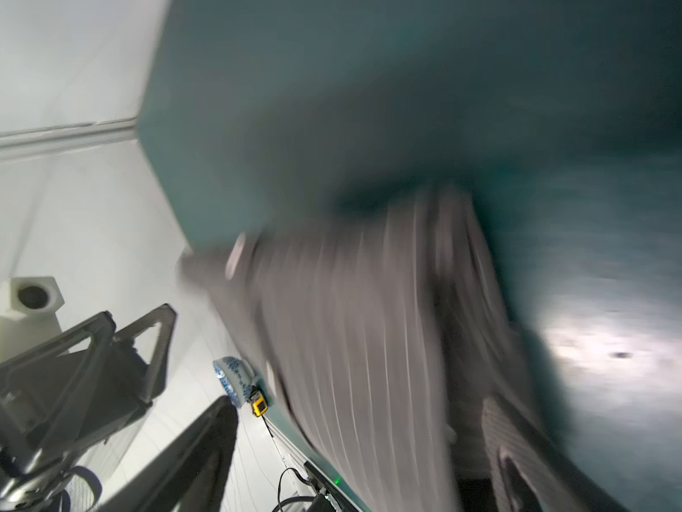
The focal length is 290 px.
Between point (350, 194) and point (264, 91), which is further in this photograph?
point (264, 91)

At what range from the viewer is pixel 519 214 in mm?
131

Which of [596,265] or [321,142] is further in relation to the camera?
[321,142]

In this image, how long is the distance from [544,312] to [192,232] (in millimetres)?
613

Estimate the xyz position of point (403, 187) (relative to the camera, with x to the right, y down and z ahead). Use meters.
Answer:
(0.039, -0.039, 0.173)

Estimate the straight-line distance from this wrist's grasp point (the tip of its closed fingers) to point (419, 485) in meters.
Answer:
0.098

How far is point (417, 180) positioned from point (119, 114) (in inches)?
25.61

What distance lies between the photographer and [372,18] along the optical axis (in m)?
0.147

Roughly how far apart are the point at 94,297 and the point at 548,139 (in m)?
0.778

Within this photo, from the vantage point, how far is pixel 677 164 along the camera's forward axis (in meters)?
0.089

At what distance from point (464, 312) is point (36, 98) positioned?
64.3 cm

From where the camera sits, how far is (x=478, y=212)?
14.5cm

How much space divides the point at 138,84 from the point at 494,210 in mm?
586

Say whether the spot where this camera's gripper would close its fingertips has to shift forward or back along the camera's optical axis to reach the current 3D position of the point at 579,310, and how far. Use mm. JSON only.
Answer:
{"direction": "forward", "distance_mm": 32}

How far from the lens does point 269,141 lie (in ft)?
0.852

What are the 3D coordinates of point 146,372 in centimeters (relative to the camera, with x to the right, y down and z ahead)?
(-16.3, 9.2, 25.3)

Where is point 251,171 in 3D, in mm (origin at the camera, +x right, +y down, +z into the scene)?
(-94, -84, 305)

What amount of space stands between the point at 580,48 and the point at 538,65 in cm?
1.3

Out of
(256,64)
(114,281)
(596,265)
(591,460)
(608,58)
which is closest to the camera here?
(608,58)

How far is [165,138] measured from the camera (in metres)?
0.485

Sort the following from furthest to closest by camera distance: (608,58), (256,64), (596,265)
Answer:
1. (256,64)
2. (596,265)
3. (608,58)

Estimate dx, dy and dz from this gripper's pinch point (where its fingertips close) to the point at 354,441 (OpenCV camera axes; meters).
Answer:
(0.006, 0.063, 0.090)

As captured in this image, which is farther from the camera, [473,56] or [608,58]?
[473,56]

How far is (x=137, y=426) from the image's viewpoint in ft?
2.126

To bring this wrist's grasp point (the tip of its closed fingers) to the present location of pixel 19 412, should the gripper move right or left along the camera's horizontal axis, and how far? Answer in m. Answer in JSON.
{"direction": "left", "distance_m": 0.198}

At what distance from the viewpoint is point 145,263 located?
2.162 ft

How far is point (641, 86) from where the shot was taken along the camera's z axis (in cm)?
8.8
